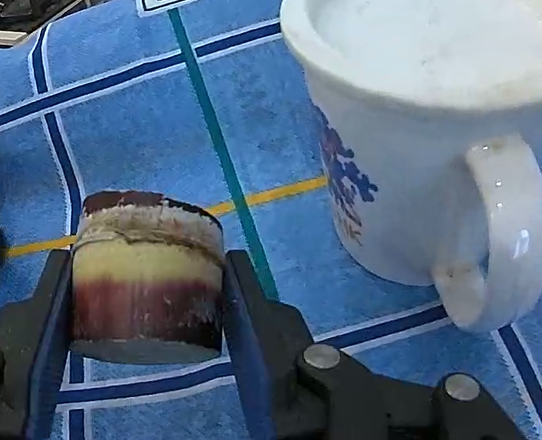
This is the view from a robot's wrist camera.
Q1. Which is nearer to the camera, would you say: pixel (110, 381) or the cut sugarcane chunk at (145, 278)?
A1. cut sugarcane chunk at (145, 278)

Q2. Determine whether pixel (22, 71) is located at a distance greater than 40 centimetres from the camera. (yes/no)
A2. No

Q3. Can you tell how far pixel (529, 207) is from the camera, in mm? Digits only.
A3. 109

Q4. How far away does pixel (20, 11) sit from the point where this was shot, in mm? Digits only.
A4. 1162

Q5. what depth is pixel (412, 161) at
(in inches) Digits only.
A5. 5.0

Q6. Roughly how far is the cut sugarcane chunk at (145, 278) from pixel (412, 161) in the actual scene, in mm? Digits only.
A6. 77

